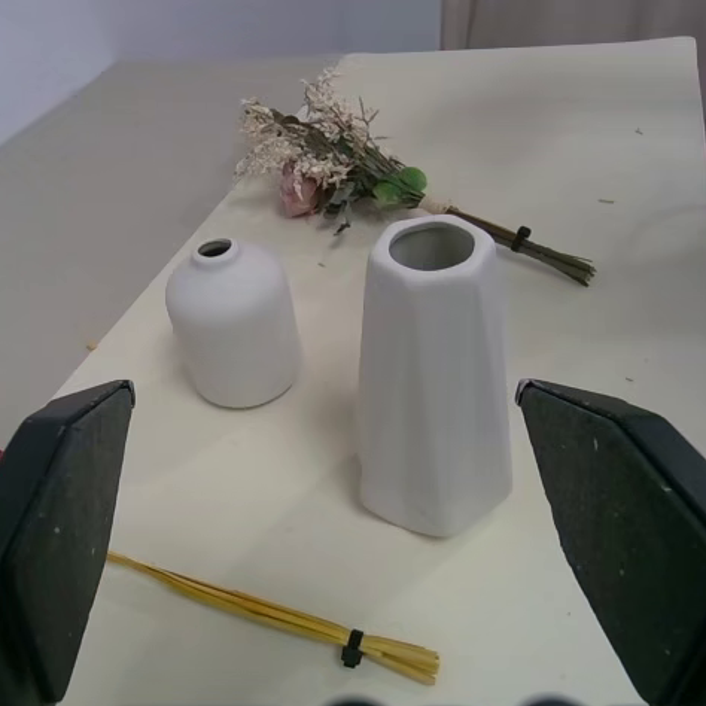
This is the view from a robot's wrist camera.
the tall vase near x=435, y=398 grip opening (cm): 5.2
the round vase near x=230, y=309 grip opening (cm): 6.1
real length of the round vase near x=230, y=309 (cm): 8.9
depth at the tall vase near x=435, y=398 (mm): 210
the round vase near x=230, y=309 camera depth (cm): 27.6
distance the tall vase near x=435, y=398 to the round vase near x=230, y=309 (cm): 10.9
